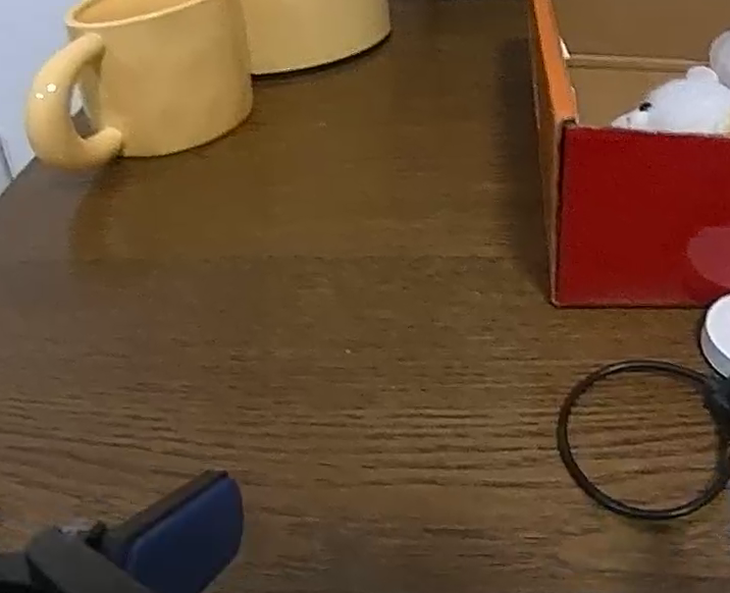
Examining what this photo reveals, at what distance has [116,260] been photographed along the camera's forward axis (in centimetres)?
31.6

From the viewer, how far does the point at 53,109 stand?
325 mm

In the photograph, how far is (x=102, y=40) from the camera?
34.2 cm

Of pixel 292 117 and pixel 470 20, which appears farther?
pixel 470 20

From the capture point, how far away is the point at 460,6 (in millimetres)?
535

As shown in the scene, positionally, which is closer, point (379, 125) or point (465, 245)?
point (465, 245)

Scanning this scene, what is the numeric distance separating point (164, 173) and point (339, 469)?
0.698 feet

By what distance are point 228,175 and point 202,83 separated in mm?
54

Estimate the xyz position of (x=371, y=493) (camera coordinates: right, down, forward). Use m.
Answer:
(0.001, 0.055, 0.209)

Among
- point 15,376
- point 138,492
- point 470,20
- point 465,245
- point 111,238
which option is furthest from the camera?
point 470,20

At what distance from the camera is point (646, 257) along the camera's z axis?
23.8 centimetres

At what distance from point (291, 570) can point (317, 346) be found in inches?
3.42

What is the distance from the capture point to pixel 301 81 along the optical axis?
44.5cm

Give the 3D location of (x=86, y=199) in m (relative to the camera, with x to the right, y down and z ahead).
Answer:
(-0.141, -0.048, 0.361)

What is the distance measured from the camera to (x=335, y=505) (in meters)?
0.21

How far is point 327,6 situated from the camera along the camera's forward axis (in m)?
0.43

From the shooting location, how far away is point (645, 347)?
0.788 feet

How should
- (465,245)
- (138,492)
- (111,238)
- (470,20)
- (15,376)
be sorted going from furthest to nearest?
(470,20) → (111,238) → (465,245) → (15,376) → (138,492)

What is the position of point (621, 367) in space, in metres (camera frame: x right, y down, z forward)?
(0.081, 0.023, 0.232)

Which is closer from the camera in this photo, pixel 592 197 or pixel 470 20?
pixel 592 197

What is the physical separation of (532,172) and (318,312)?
0.417 ft

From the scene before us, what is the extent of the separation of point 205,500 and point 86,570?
44 mm

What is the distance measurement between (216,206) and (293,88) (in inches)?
5.00
